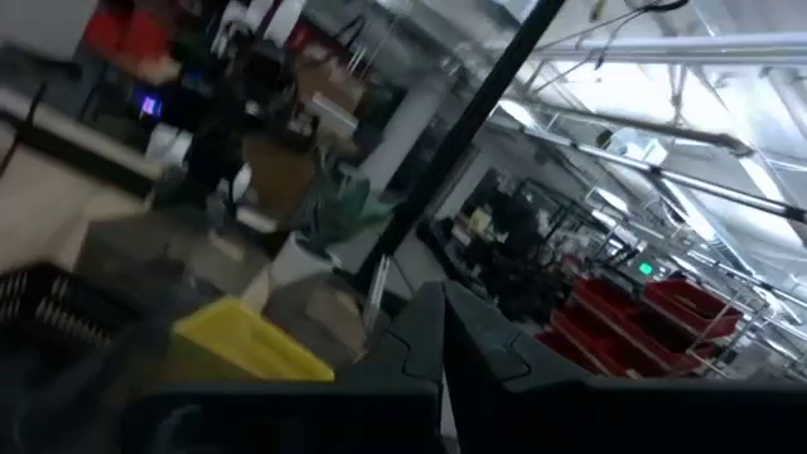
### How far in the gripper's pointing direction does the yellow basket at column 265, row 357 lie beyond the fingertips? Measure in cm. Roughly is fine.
30 centimetres.

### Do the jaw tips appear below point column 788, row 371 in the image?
No.

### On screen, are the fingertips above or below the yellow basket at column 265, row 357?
Above.

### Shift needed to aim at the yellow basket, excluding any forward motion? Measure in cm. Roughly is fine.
Left: 18 centimetres / down: 25 centimetres.

